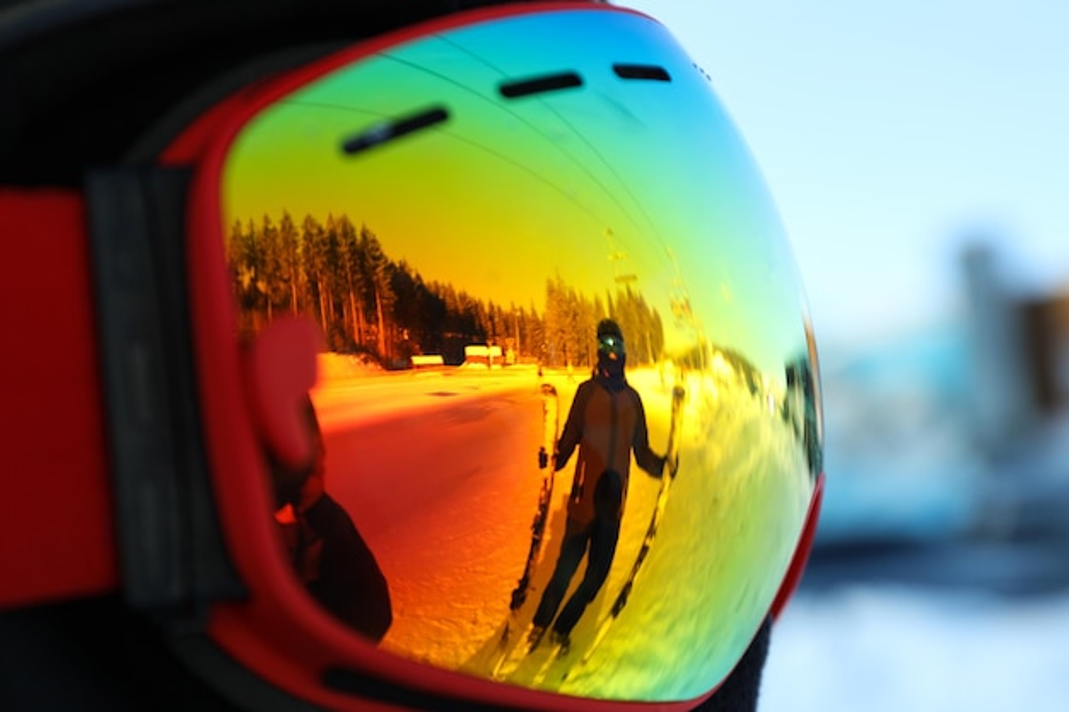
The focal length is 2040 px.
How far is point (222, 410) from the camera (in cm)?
26.1
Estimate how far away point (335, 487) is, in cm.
28.4
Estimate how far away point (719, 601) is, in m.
0.336
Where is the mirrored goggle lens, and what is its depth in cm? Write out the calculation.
Location: (504, 347)
Edge pixels: (417, 40), (678, 695)
Size in the image = √((678 − 417)² + (695 − 40)²) = 705 px
Actual size ≈ 10.5 cm
Depth = focal length × actual size ÷ size in the image = 2040 × 10.5 ÷ 705 = 30.4 cm
